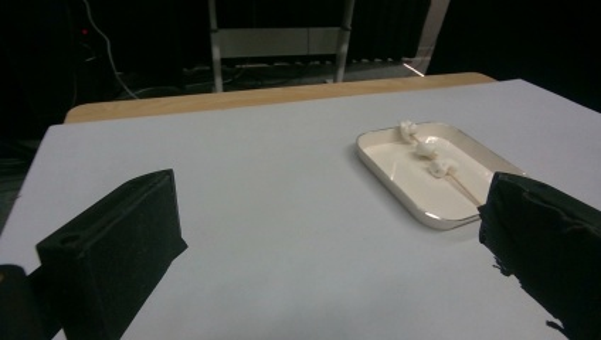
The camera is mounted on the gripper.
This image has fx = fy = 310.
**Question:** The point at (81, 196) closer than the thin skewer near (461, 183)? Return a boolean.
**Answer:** true

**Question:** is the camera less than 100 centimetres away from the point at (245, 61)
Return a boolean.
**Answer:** false

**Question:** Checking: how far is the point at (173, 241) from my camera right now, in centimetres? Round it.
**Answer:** approx. 9 centimetres

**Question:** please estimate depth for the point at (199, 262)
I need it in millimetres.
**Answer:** approx. 232 millimetres

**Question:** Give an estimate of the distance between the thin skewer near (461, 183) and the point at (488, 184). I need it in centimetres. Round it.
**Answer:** approx. 3 centimetres

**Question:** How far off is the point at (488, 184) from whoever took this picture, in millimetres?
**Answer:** approx. 332 millimetres

